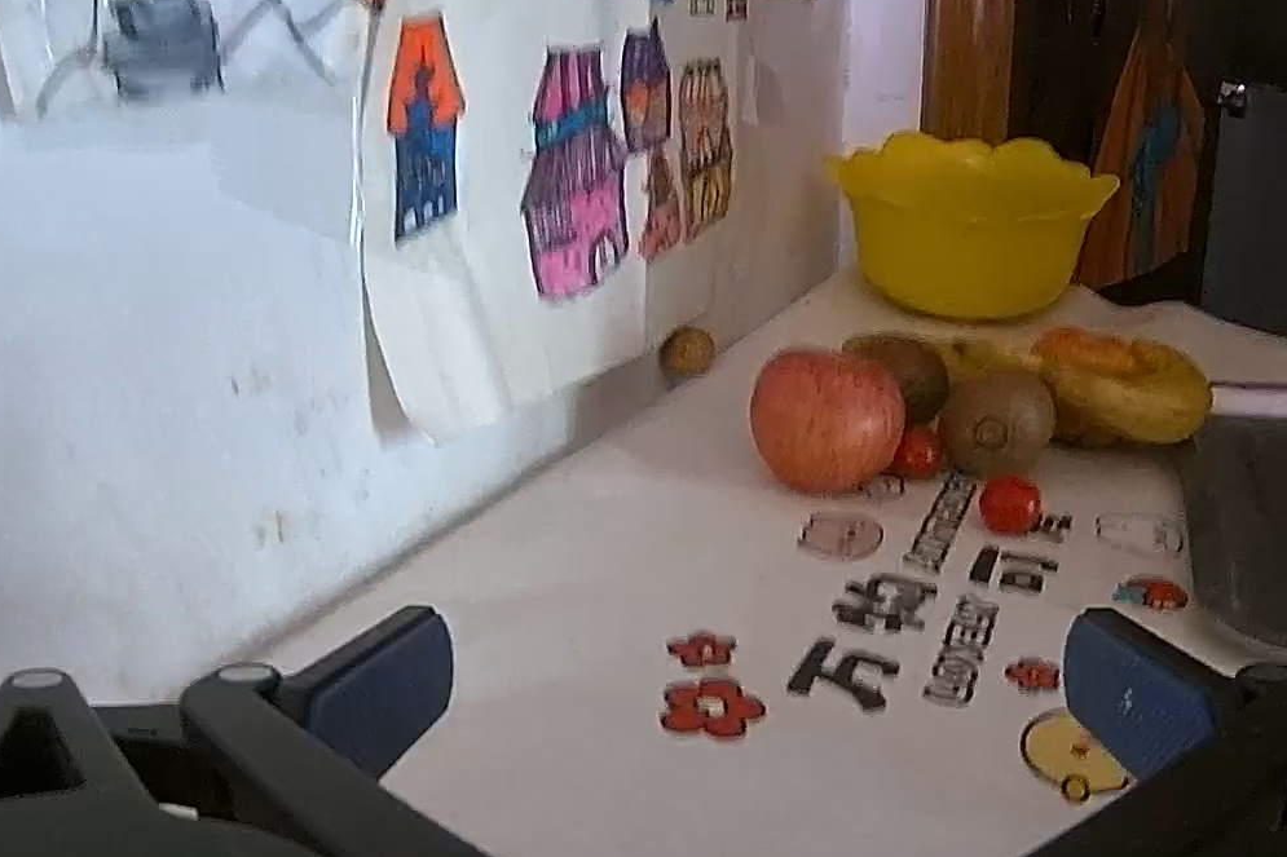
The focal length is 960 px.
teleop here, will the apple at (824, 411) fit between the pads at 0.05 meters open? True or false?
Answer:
False
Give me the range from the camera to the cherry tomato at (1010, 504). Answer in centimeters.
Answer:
39.0 centimeters
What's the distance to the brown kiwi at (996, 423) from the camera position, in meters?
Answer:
0.425 meters
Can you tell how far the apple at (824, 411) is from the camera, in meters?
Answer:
0.407 meters
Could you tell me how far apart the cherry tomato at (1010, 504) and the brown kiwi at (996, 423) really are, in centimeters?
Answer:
4.8 centimeters
